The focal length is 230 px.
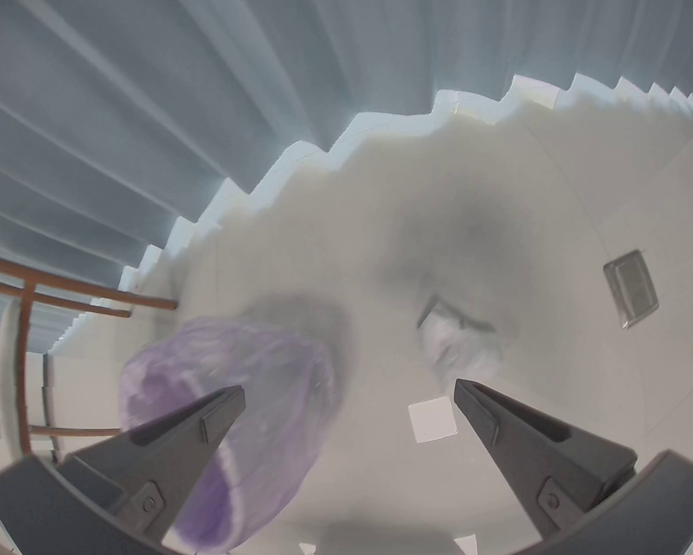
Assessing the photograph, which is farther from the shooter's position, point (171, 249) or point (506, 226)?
point (171, 249)

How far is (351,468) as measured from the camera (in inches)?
12.20

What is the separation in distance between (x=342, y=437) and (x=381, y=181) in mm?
455

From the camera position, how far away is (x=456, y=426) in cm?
27.7

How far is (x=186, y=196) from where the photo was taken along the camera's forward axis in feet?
1.629

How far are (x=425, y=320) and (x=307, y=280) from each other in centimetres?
22.0

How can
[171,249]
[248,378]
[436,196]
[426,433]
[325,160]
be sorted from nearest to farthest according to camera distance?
[248,378], [426,433], [436,196], [325,160], [171,249]

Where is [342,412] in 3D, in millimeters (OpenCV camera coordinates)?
(-8, 219, 342)

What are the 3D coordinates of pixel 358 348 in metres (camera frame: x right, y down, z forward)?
(0.019, 0.113, 0.359)

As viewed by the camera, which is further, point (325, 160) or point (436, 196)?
point (325, 160)

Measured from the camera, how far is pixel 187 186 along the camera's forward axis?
485 millimetres

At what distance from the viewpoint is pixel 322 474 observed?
322 millimetres

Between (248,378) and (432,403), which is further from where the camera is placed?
(432,403)

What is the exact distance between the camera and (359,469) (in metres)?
0.305

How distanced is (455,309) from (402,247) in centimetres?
13.0

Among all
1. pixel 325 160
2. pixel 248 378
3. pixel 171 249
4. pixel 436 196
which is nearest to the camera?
pixel 248 378

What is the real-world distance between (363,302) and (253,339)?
191 millimetres

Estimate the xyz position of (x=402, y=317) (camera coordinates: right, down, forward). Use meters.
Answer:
(0.086, 0.062, 0.346)

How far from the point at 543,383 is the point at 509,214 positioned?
26.4cm

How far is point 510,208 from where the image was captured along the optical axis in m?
0.316

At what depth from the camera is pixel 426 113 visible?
41.1 centimetres

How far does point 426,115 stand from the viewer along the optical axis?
41.2 centimetres

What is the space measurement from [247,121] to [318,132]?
0.155 meters
